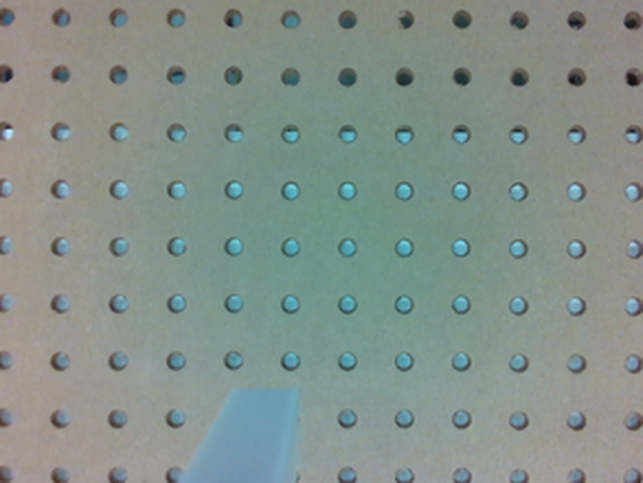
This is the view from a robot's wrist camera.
| estimated depth of the surface at x=382, y=141 | 11.8 in |
| estimated depth of the surface at x=257, y=286 | 11.9 in |
| estimated depth of the surface at x=161, y=53 | 11.9 in |
| estimated depth of the surface at x=367, y=121 | 11.8 in |
| estimated depth of the surface at x=339, y=317 | 11.9 in |
| estimated depth of the surface at x=198, y=183 | 11.9 in |
| the surface at x=161, y=203 observed depth | 11.9 in |
